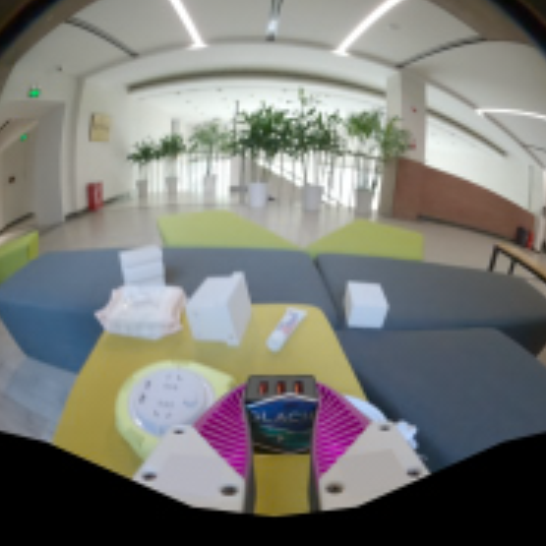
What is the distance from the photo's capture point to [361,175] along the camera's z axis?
444.7 centimetres

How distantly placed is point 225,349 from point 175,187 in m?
5.97

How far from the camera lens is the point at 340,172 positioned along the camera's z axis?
15.505 ft

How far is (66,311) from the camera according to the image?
1.721 feet

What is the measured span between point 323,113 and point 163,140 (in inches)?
150.26

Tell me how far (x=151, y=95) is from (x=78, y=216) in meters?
3.84

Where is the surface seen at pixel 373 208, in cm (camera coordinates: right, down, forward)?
(195.9, -128.8, 469.3)

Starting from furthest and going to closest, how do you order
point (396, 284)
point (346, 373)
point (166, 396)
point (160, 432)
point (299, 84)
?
1. point (299, 84)
2. point (396, 284)
3. point (346, 373)
4. point (166, 396)
5. point (160, 432)

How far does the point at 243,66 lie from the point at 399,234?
5.36m

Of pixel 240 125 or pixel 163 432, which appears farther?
pixel 240 125

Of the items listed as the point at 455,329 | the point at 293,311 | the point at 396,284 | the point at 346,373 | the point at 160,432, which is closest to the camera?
the point at 160,432

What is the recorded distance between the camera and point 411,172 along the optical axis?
13.067ft

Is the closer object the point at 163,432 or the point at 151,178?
the point at 163,432

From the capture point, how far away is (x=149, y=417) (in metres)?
0.20

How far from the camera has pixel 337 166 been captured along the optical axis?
184.30 inches

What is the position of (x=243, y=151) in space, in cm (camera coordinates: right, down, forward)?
(-45.7, -187.5, 367.2)

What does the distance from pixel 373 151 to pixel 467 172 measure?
4.29 meters

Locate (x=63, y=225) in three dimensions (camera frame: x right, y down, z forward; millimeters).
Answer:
(-3573, -849, 3224)

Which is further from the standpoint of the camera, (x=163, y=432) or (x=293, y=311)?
(x=293, y=311)

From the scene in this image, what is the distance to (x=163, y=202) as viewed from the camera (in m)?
4.62

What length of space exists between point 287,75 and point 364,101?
2021mm

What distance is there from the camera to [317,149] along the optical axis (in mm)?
3637

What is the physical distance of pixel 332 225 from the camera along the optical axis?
3.18 meters
